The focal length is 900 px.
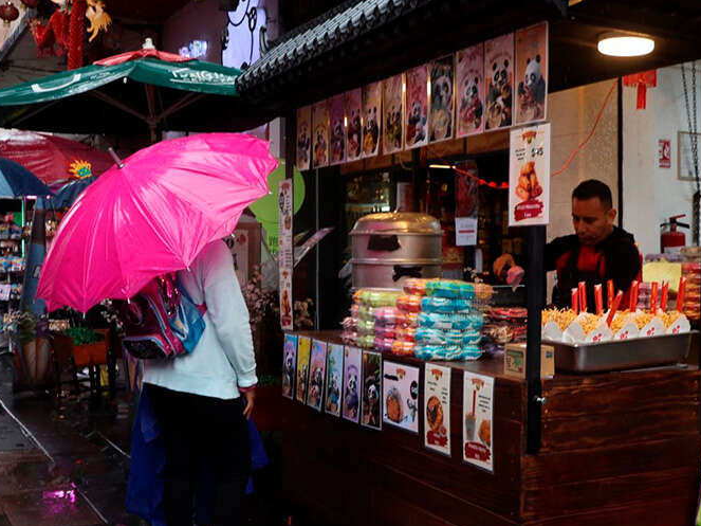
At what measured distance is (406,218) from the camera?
578 centimetres

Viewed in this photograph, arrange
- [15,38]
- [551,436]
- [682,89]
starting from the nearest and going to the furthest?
[551,436] → [682,89] → [15,38]

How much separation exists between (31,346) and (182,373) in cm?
759

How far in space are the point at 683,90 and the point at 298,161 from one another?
514 cm

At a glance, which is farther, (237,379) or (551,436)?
(237,379)

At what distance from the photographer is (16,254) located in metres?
15.4

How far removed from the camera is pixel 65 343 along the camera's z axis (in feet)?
35.7

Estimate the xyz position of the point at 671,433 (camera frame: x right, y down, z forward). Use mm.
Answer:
(1516, 803, 4211)

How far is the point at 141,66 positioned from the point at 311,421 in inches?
124

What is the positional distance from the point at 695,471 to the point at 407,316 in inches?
63.4

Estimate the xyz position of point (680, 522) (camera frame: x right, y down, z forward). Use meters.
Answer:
(1.56, 1.23, 4.22)

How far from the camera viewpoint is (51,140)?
1210 centimetres

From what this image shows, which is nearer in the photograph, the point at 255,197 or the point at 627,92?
the point at 255,197

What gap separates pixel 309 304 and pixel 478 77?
9.29 feet

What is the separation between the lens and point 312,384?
560 cm

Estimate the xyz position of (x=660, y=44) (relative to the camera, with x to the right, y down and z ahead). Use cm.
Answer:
(161, -113, 468)

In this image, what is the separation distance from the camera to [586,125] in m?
8.33

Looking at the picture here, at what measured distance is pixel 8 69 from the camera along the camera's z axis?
1822 cm

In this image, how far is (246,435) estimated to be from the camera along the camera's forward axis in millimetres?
4786

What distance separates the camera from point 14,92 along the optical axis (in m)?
7.37

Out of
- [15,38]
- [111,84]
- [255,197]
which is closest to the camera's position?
[255,197]

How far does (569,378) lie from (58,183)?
9.91 m

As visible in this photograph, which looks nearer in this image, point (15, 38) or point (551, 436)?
point (551, 436)
